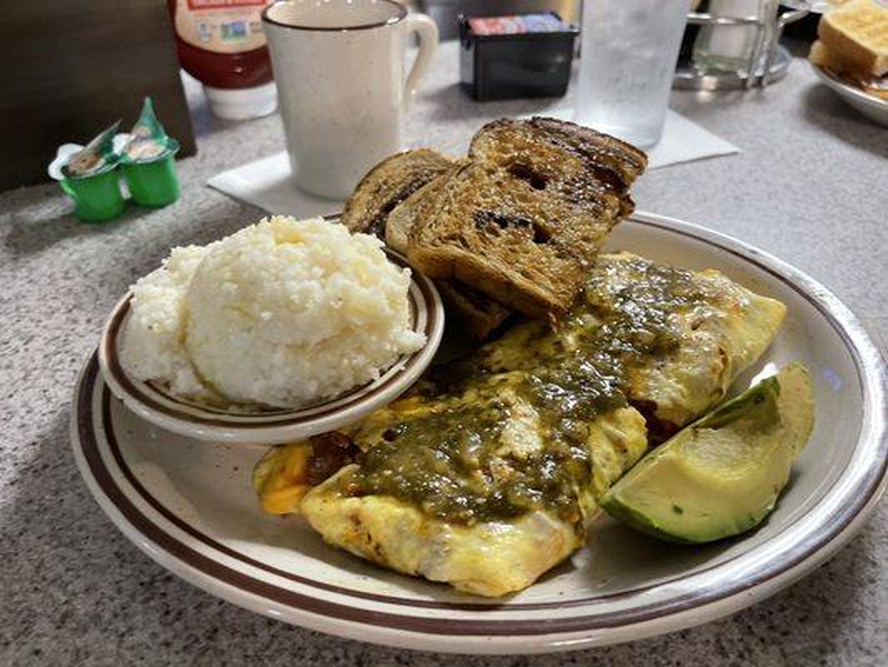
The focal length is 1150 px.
the black condiment caddy camera depth: 77 cm
the white ceramic bowl at x=272, y=417 camera depth: 39 cm
the toasted bread slice at x=528, y=212 camera depth: 50 cm
the avocado slice at x=720, y=466 camera depth: 39 cm
the omelette camera depth: 41 cm
